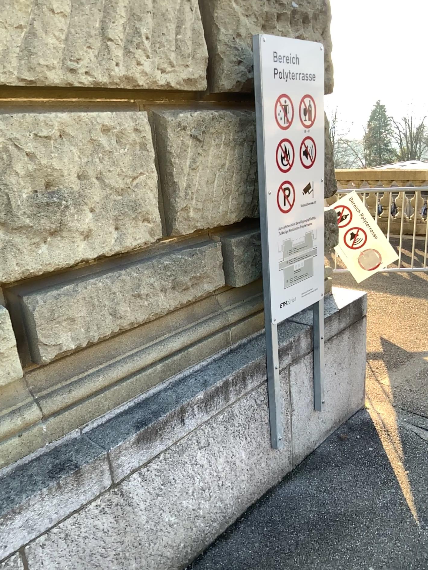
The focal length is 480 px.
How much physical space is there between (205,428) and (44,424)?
0.62m

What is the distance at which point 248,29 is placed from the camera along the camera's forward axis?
191cm

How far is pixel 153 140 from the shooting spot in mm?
1680

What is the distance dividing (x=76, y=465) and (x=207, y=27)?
5.15ft

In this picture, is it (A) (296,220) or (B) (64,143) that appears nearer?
(B) (64,143)

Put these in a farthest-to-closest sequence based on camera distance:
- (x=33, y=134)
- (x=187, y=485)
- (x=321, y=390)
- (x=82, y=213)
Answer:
(x=321, y=390)
(x=187, y=485)
(x=82, y=213)
(x=33, y=134)

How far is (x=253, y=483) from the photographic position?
7.06 ft

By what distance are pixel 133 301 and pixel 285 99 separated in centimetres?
99

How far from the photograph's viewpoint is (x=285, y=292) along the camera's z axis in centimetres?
207

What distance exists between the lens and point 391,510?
2111mm

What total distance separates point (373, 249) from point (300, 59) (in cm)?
314

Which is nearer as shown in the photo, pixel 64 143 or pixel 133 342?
pixel 64 143

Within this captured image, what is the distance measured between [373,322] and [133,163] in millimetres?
3256

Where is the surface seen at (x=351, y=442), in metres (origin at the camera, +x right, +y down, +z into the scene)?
(0.73, 0.84, 2.57)

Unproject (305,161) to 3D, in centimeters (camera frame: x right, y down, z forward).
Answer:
(39, -52, 202)

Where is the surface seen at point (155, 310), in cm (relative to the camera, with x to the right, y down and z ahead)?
(-21, 9, 174)

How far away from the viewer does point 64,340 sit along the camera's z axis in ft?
4.79

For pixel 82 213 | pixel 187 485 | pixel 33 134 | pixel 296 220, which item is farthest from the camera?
pixel 296 220

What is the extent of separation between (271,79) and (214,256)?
2.34 ft

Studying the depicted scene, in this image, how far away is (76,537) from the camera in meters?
1.46

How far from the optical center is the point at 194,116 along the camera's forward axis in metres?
1.76

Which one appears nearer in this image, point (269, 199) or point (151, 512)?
point (151, 512)

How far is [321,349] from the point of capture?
7.78ft
